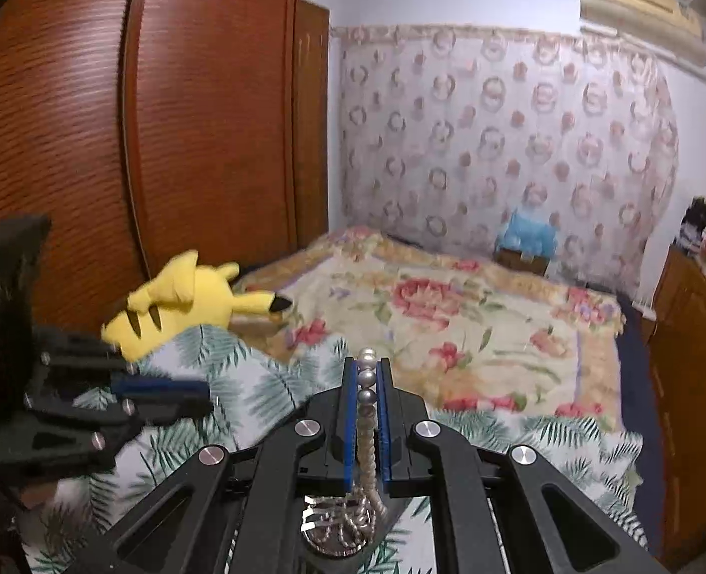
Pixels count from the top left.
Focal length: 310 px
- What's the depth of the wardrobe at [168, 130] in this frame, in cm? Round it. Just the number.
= 77
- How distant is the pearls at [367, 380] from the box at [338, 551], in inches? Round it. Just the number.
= 7
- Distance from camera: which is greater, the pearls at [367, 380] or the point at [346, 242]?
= point at [346, 242]
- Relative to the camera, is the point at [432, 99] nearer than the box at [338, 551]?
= no
